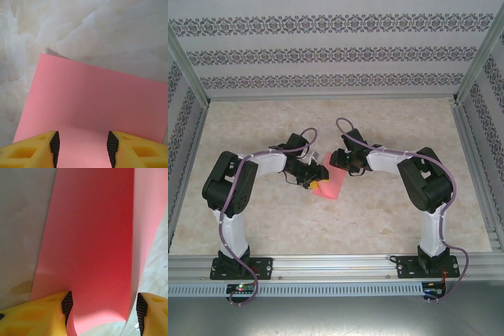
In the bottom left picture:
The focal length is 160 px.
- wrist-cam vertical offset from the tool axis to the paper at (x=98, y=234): up 1.5 in
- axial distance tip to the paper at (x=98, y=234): 0.4 in
